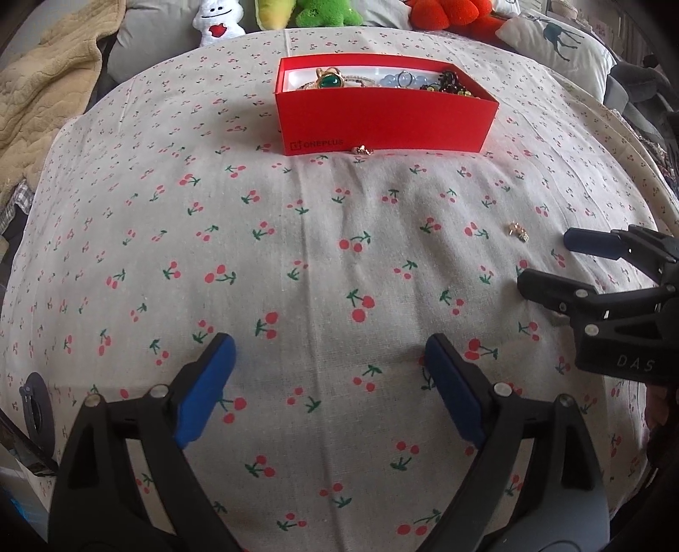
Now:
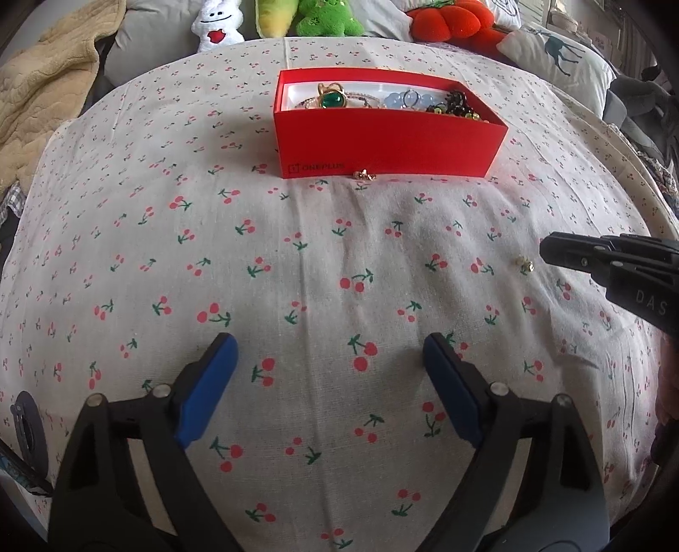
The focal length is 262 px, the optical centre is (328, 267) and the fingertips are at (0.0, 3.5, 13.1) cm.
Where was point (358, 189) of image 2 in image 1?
[356, 162]
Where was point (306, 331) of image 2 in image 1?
[307, 286]
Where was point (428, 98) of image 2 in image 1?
[422, 79]
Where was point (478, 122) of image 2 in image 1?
[469, 99]
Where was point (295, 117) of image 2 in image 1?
[296, 97]
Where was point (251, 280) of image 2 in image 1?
[256, 242]
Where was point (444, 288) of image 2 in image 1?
[439, 248]
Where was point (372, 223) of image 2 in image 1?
[370, 192]
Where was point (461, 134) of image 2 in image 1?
[454, 111]
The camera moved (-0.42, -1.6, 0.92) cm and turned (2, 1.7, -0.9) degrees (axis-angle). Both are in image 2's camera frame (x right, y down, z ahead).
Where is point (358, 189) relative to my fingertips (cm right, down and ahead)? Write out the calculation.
In image 1: (356, 162)
Lens distortion: too large to triangulate
Estimated depth ≈ 17.1 cm
Right of the camera ≈ 2.1 cm
Down from the camera ≈ -5.3 cm
From the fingertips = (right, down, depth) - fingertips = (2.1, -5.3, 17.1) - (0.0, 3.5, 13.1) = (2.1, -8.8, 4.0) cm
If I closed now, would that point be between the fingertips? no
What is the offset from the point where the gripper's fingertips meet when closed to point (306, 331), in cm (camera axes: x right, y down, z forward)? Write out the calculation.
In image 1: (307, 286)
Lens distortion: small
With the camera's turn undone = (307, 286) rotated by (-2, -1.7, 0.9) degrees = (299, 295)
Disparity in y = 295 - 331 = -36 px
Pixels from centre = 295 - 267 = 28 px
Depth = (focal length · move down - pixels from centre · move ahead) / disparity = (262 · (-1.6) - 28 · 0.92) / (-36) = (-419.2 - 25.76) / (-36) = -444.96 / (-36) = 12.4 cm
Right of the camera = (x - centre x) · depth / focal length = (306 - 328) · 12.4 / 262 = -1.0 cm
Down from the camera = (y - centre y) · depth / focal length = (331 - 267) · 12.4 / 262 = 3.0 cm
From the fingertips = (right, down, depth) - fingertips = (-1.0, 3.0, 12.4) - (0.0, 3.5, 13.1) = (-1.0, -0.5, -0.7) cm
If I closed now, would that point be between the fingertips? yes
